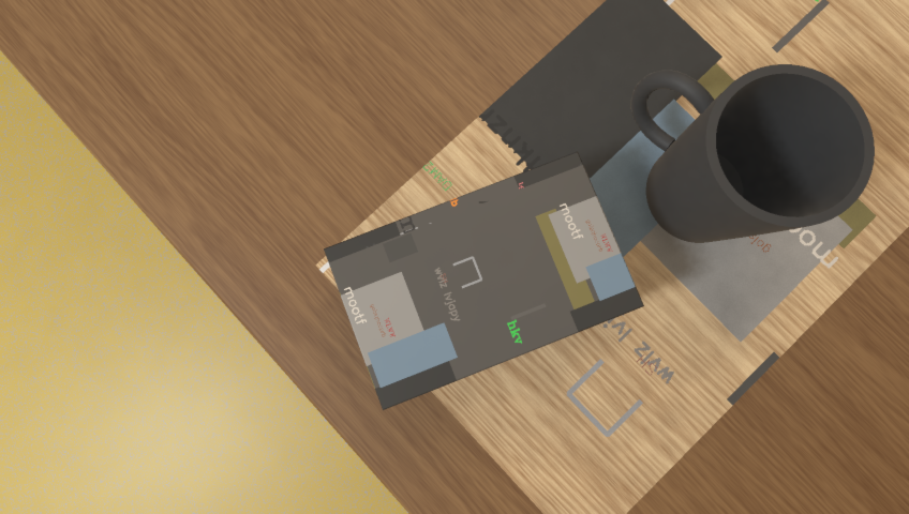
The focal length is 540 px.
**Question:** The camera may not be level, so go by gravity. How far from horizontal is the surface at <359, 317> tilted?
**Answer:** 0 deg

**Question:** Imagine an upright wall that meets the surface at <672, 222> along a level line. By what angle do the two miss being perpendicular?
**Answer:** 86 deg

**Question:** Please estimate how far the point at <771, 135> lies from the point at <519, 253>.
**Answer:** 17.1 cm

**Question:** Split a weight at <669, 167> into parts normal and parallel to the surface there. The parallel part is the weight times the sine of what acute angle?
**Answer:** 86 deg

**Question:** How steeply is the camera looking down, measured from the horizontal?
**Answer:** 84 deg

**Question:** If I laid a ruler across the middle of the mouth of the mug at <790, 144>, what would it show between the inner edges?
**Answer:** 7.4 cm

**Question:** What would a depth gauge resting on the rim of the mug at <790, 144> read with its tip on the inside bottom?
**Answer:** 10.1 cm

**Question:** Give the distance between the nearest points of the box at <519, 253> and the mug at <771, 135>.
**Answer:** 4.4 cm

